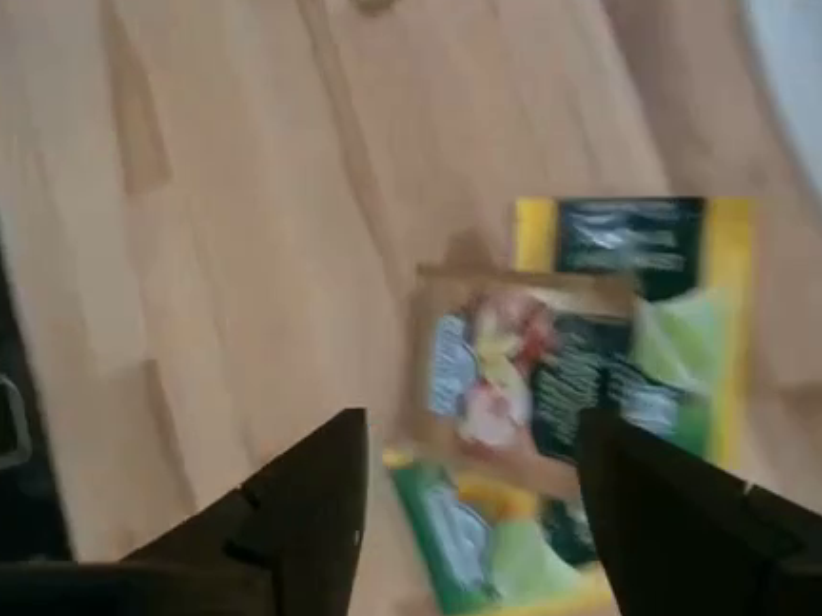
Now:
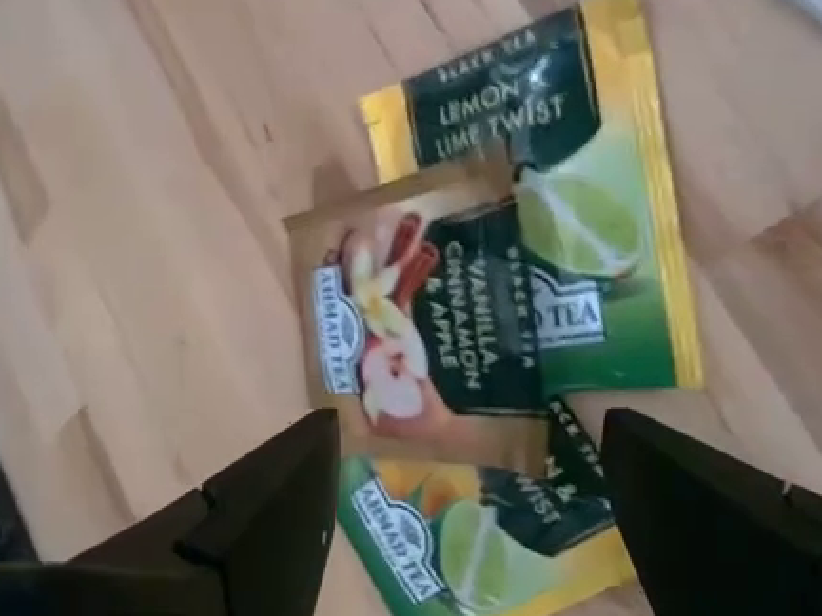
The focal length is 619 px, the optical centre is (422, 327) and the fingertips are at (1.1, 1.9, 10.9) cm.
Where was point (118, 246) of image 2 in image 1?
[238, 233]
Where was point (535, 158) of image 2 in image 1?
[645, 290]
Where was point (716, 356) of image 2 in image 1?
[741, 460]
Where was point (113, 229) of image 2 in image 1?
[236, 217]
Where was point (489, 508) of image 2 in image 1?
[539, 525]
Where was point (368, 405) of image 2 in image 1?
[462, 430]
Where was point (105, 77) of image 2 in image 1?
[267, 91]
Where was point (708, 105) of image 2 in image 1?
[779, 297]
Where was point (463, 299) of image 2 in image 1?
[569, 375]
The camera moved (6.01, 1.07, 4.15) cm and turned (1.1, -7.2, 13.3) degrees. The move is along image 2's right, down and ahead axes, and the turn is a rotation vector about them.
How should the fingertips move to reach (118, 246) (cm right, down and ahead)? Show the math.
Match in image 1: (238, 233)
Lens distortion: small
With the camera's turn undone = (238, 233) rotated by (-1.1, 7.2, -13.3) degrees = (305, 282)
Shift in x = 305 - 118 = 187 px
Pixels from centre = 305 - 422 = -117 px
Depth = (focal length * move right - pixels from centre * move ahead) / shift = (619 * 6.01 - (-117) * 4.15) / 187 = (3720.19 - (-485.55)) / 187 = 4205.74 / 187 = 22.5 cm
Right of the camera = (x - centre x) * depth / focal length = (118 - 422) * 22.5 / 619 = -11.1 cm
Down from the camera = (y - centre y) * depth / focal length = (246 - 327) * 22.5 / 619 = -2.9 cm
Offset = (right, down, depth) - fingertips = (-11.1, -2.9, 22.5) - (1.1, 1.9, 10.9) = (-12.2, -4.8, 11.6) cm
Is that point where the fingertips would close? no
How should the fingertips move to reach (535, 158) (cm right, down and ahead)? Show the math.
Match in image 1: (645, 290)
Lens distortion: small
With the camera's turn undone = (645, 290) rotated by (-1.1, 7.2, -13.3) degrees = (722, 238)
Shift in x = 722 - 535 = 187 px
Pixels from centre = 722 - 422 = 300 px
Depth = (focal length * move right - pixels from centre * move ahead) / shift = (619 * 6.01 - 300 * 4.15) / 187 = (3720.19 - 1245) / 187 = 2475.19 / 187 = 13.2 cm
Right of the camera = (x - centre x) * depth / focal length = (535 - 422) * 13.2 / 619 = 2.4 cm
Down from the camera = (y - centre y) * depth / focal length = (158 - 327) * 13.2 / 619 = -3.6 cm
Offset = (right, down, depth) - fingertips = (2.4, -3.6, 13.2) - (1.1, 1.9, 10.9) = (1.3, -5.5, 2.3) cm
Is that point where the fingertips would close? no
